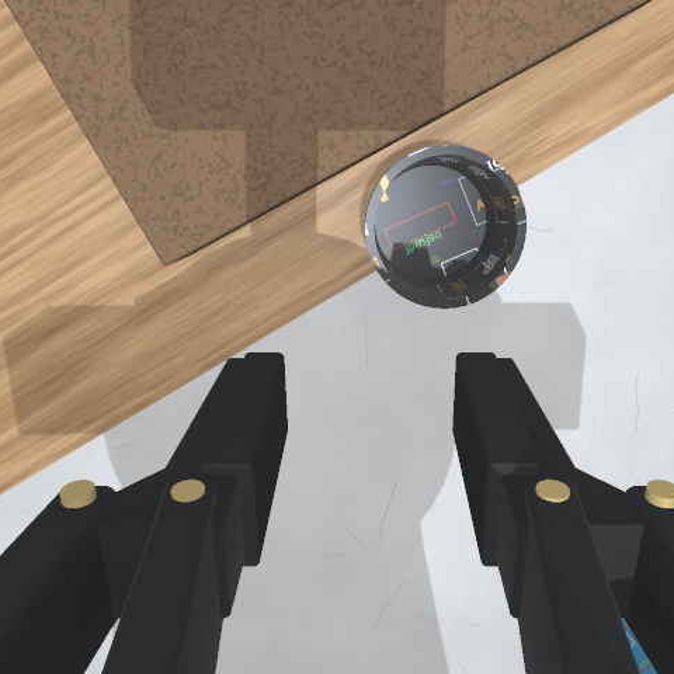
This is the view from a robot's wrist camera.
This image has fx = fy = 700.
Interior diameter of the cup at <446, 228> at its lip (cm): 6.0
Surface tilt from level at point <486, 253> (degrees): 86
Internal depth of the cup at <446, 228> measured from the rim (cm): 5.3
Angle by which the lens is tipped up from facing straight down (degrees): 12
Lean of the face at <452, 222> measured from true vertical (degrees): 90
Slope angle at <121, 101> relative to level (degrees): 0
